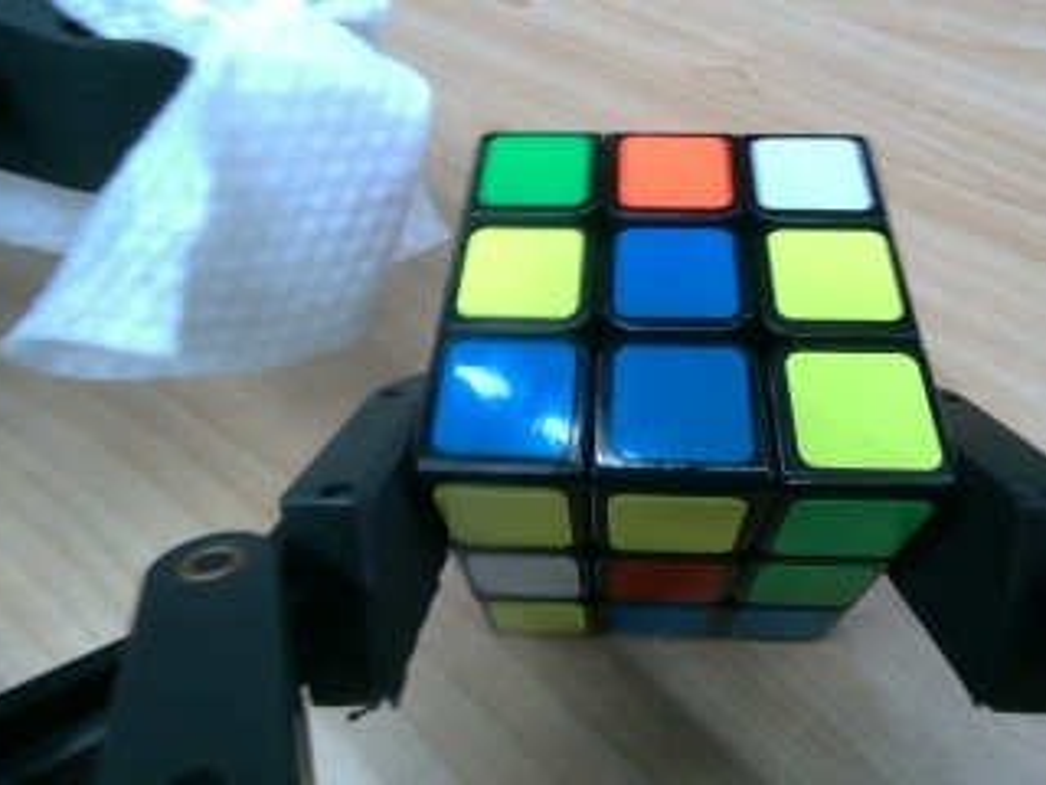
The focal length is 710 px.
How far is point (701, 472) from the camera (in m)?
0.062
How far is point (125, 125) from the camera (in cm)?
8.5
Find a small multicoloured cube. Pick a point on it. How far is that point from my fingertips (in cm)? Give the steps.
Where the fingertips would meet: pixel (643, 433), depth: about 11.2 cm
Small multicoloured cube: pixel (688, 462), depth: about 6.3 cm
Ahead = object depth - fingertip depth = 6.3 - 11.2 = -4.9 cm
Right of the fingertips: about 0.0 cm
Down from the fingertips: about 0.0 cm
Straight-line distance = sqrt(ahead^2 + right^2 + down^2) = sqrt((-4.9)^2 + 0.0^2 + 0.0^2) = 4.9 cm
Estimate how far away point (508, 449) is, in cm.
6.4
